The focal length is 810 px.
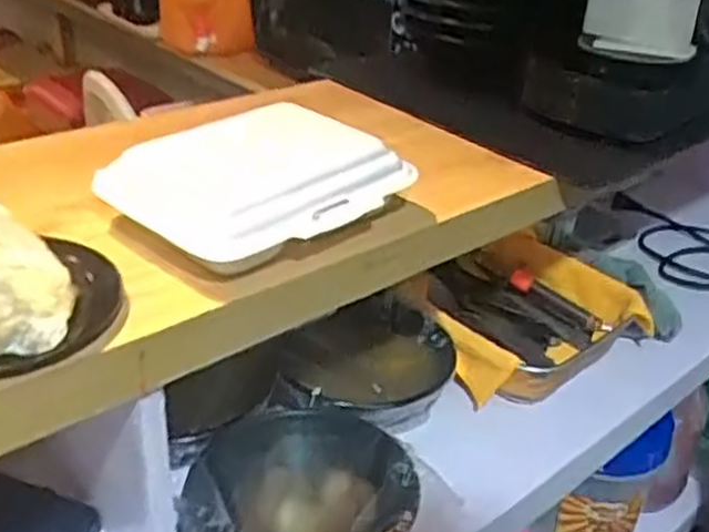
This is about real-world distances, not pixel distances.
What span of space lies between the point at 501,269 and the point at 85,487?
20.73 inches

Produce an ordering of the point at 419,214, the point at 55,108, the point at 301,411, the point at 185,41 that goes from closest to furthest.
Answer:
the point at 419,214
the point at 301,411
the point at 185,41
the point at 55,108

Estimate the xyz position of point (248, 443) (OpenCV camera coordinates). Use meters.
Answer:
(-0.081, 0.136, 0.619)

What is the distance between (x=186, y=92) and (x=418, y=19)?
1.049m

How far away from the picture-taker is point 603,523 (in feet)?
3.250

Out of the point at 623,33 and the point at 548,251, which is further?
the point at 548,251

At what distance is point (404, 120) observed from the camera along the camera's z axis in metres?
0.777

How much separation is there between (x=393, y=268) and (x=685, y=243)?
66.8cm

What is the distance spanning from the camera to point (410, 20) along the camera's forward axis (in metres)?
0.834

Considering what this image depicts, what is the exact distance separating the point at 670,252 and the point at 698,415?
236 millimetres

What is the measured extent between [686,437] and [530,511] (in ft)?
1.615

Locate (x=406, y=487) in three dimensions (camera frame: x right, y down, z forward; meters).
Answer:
(0.039, 0.166, 0.599)

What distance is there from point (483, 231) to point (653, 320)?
0.303 m

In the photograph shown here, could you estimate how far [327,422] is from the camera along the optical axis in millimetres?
658

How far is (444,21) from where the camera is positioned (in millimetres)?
791

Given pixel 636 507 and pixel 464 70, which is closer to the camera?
pixel 464 70

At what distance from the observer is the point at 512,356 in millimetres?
755

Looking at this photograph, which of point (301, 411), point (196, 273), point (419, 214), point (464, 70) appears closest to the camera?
point (196, 273)

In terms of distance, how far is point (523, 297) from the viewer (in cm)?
89.5

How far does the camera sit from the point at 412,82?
0.950 m

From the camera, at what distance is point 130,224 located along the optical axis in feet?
1.713

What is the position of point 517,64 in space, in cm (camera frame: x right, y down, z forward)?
(15.1, -18.5, 74.2)

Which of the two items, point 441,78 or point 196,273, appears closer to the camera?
point 196,273
